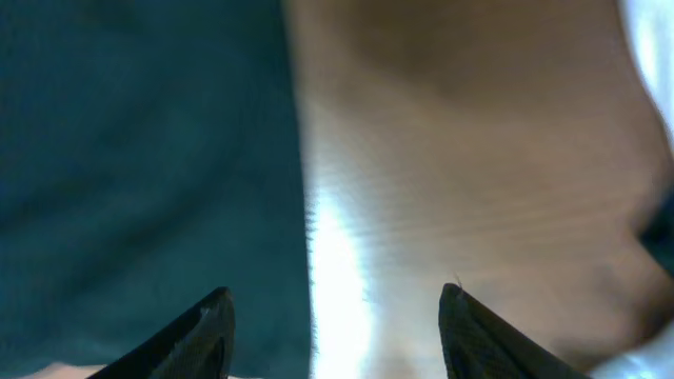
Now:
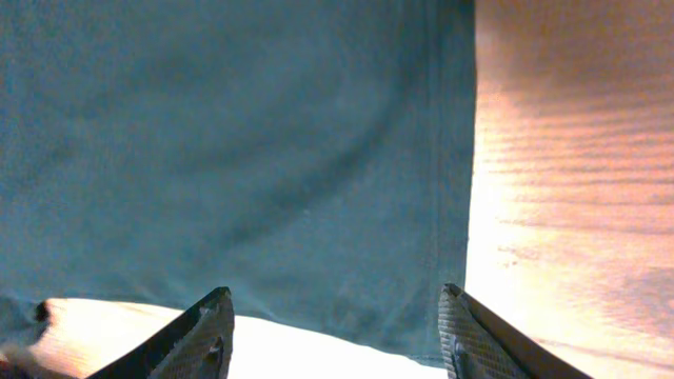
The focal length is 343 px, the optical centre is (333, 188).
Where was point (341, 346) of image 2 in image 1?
out of view
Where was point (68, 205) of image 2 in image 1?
out of view
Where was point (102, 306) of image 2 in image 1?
out of view
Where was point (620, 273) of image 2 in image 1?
hidden
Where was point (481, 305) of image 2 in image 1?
on the gripper
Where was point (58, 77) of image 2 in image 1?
out of view
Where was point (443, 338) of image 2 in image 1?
on the gripper
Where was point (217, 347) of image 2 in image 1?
on the gripper
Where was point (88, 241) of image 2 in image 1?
out of view
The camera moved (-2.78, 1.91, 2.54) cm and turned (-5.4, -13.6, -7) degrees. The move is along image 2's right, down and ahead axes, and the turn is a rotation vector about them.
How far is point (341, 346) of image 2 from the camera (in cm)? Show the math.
In image 1: out of view, so can't triangulate
Depth ≈ 22.9 cm
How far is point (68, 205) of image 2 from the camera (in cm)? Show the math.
In image 1: out of view, so can't triangulate
Depth ≈ 27.3 cm
